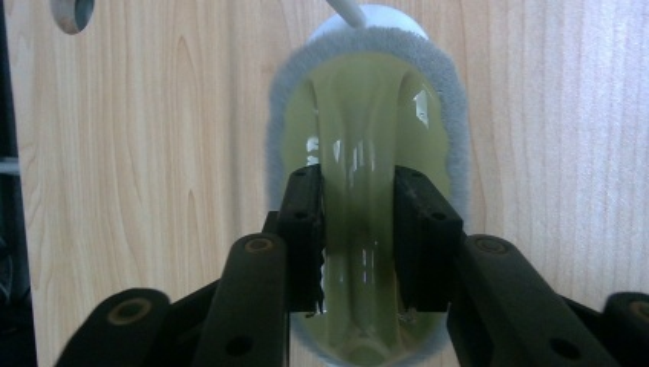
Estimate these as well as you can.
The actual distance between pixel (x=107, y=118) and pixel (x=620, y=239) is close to 307 mm.
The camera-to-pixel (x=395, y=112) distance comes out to 98 mm.
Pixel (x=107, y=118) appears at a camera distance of 239 mm.
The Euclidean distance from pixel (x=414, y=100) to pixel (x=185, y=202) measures 168 mm.
